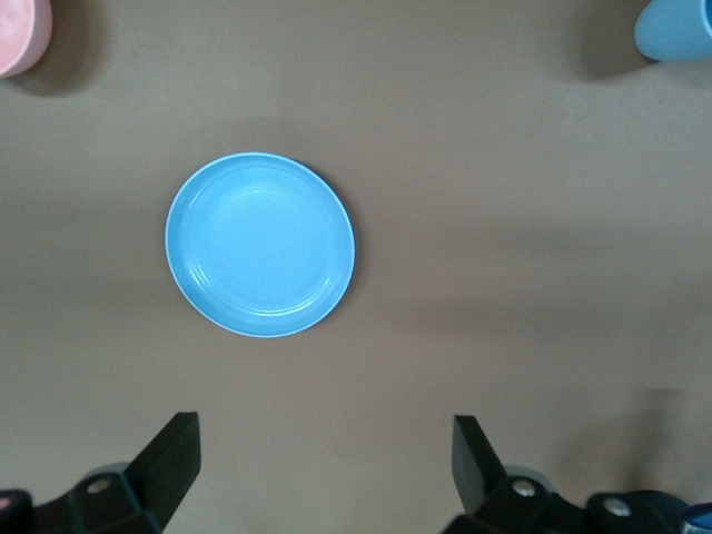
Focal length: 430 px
the blue plate at (x=258, y=246) depth estimate: 0.466 metres
point (x=442, y=428) / the blue plate at (x=258, y=246) distance: 0.313 metres
point (x=411, y=204) to point (x=462, y=33) dist: 0.168 metres
real distance point (x=557, y=359) to point (x=567, y=190): 0.195 metres
depth to point (x=294, y=68): 0.419 metres
